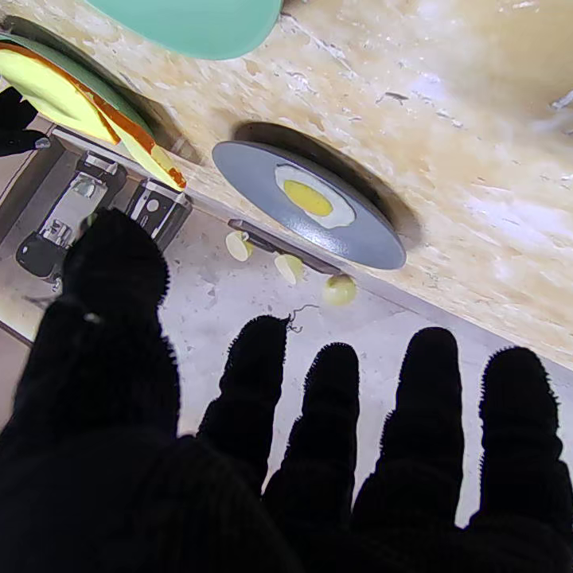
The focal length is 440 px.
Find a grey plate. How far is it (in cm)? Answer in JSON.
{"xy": [339, 241], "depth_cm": 41.5}
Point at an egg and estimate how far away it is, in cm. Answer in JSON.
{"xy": [311, 196], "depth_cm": 35.5}
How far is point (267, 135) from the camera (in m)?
0.31
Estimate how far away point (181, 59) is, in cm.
27.4
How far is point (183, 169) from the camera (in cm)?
56.7
